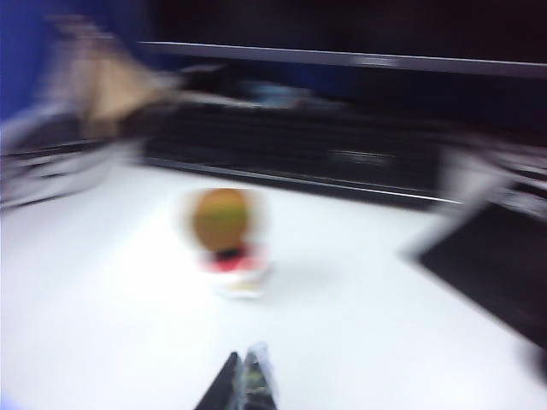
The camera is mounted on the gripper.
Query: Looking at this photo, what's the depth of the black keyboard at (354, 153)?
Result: I'd say 50.1cm.
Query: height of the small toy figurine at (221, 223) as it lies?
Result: It's 10.9cm tall.
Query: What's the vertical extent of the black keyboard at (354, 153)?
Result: I'd say 4.6cm.
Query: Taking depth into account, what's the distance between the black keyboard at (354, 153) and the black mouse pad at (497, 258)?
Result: About 20.2cm apart.
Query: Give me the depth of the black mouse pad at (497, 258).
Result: Depth: 40.1cm.
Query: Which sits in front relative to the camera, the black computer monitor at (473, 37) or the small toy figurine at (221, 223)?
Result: The small toy figurine is closest.
